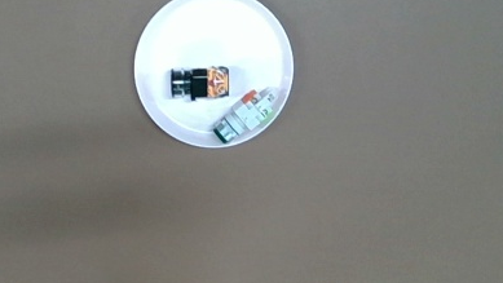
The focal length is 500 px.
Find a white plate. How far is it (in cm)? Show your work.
Location: (208, 27)
Edge pixels: (135, 68), (292, 68)
Apparent size = 292 − 135 = 157 px
True size ≈ 18.4 cm
Distance from the camera = focal length × true size ÷ apparent size = 500 × 18.4 ÷ 157 = 58.6 cm
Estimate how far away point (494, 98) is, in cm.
59.6
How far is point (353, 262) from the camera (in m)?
0.63
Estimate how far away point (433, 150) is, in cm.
60.7
